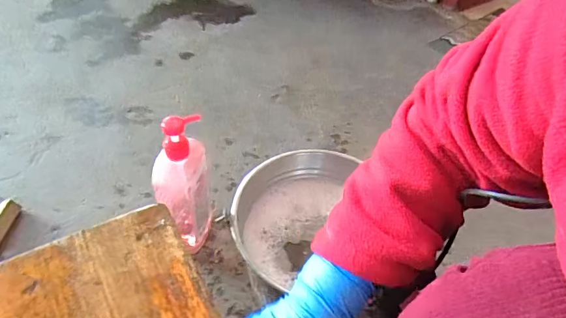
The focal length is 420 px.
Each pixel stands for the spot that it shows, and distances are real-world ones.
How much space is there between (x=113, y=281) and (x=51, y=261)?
7.2cm

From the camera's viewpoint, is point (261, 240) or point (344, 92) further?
point (344, 92)

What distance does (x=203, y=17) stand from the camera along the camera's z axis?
1319 millimetres

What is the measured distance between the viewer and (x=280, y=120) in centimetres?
97.3

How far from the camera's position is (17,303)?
0.410 meters

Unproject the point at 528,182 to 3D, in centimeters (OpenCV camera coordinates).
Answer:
(17.4, 1.6, 29.6)

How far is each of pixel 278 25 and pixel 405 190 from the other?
1.081 metres

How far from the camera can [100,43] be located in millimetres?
1158

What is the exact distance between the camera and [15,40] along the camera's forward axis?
1118 mm

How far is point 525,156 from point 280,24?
46.08 inches

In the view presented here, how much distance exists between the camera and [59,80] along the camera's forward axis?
40.25 inches

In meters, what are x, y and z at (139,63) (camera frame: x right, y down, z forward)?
(-0.375, -0.249, 1.088)

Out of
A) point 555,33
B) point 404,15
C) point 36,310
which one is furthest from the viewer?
point 404,15

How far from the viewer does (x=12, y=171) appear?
2.678ft

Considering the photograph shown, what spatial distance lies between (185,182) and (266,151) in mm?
312

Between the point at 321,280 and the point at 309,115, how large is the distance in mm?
681

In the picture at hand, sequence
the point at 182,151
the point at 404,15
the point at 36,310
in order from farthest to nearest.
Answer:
the point at 404,15
the point at 182,151
the point at 36,310

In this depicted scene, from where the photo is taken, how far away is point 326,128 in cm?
96.8

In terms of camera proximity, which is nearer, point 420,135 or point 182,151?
point 420,135

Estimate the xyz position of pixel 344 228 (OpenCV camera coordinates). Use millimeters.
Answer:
(54, 61, 364)

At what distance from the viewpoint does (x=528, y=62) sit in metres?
0.221

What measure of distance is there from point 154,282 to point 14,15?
109.2 cm

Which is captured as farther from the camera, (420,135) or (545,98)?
(420,135)
